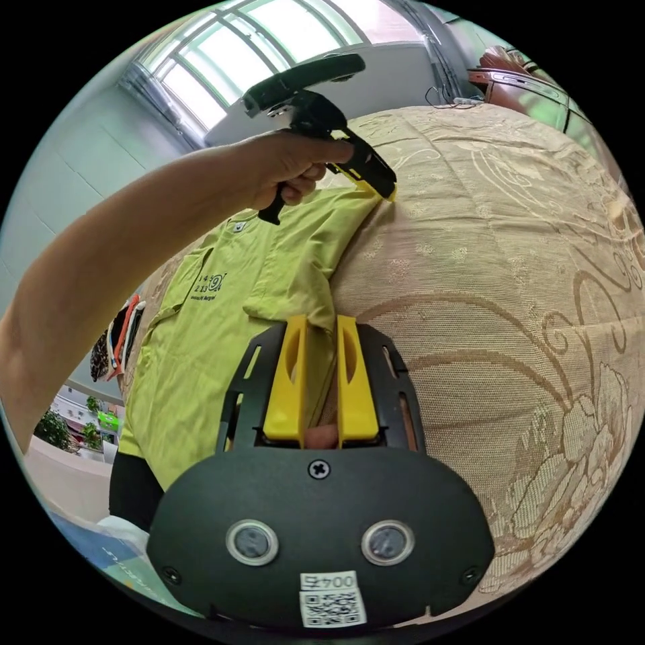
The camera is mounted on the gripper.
Guess how far the spot at 180,427 is from the lens. Roughly is fine. Write numbers in words. Answer: twenty-two centimetres
The spot at 220,296 is less than 17 centimetres from camera, true? Answer: no
The spot at 294,459 and the spot at 261,236: distance? Roughly is fine. Write numbers in words. Answer: forty centimetres
Taking depth into account, what's the distance between the spot at 409,220 and the spot at 220,296? Roughly is fine. Write numbers in words. Answer: thirty-four centimetres
How far does the spot at 409,220 lie from the point of view of this shot? Roughly is fine. Write numbers in words. Answer: twenty-one centimetres
So how far away from us is the spot at 434,362 in this picture? Roughly is fine. Write numbers in words. Answer: fourteen centimetres
What's the as-the-crow-flies distance from the spot at 386,232 to the spot at 180,427? Roughly is fine. Write numbers in words. Answer: forty-two centimetres
